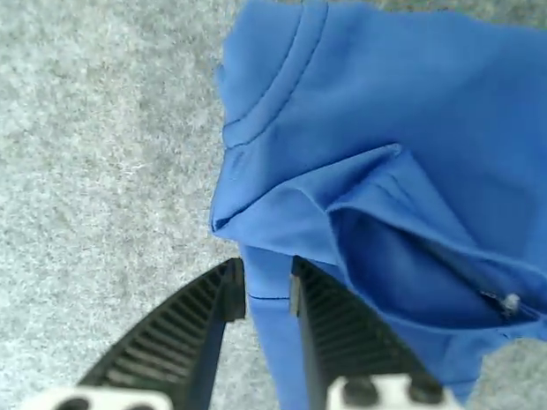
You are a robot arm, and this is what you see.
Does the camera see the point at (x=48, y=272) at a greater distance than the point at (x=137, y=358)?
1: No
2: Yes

2

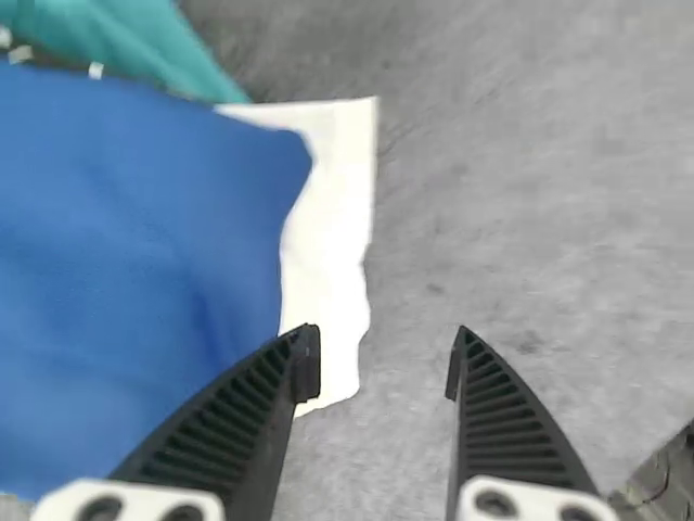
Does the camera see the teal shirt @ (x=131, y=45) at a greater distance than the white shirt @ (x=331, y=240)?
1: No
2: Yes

1

